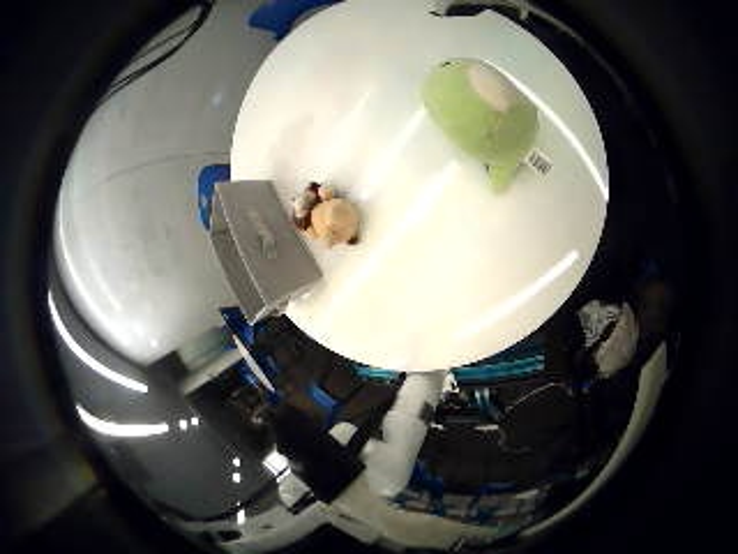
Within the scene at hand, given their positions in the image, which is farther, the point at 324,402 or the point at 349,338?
the point at 324,402

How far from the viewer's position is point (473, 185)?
0.198 metres

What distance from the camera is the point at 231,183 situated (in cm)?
32.3

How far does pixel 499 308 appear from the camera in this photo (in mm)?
231

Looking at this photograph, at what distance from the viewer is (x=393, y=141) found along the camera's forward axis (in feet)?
0.758

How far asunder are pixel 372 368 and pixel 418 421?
0.304 meters

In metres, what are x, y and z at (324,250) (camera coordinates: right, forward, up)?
(-0.096, 0.393, 0.053)

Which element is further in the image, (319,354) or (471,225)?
(319,354)

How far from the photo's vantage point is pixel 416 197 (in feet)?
0.811

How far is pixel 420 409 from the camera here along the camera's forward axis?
284 millimetres

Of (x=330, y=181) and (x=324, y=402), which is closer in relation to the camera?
(x=330, y=181)

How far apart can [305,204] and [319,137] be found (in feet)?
0.522

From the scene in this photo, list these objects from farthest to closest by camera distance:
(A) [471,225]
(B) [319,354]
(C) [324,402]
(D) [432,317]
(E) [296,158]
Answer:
1. (B) [319,354]
2. (C) [324,402]
3. (E) [296,158]
4. (D) [432,317]
5. (A) [471,225]

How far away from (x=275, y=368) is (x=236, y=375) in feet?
15.027

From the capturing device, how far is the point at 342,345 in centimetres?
49.2

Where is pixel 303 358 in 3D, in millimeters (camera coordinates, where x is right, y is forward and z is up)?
(-1057, 2670, -1444)

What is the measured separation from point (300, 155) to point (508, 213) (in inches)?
16.31

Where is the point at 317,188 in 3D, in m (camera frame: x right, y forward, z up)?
(-0.089, 0.293, 0.156)

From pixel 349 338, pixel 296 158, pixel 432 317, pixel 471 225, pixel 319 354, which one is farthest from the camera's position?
pixel 319 354

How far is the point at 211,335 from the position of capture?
3.495 m

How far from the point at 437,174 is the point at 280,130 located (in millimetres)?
415

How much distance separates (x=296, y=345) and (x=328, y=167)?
2.839 m

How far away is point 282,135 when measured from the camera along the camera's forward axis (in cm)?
34.1
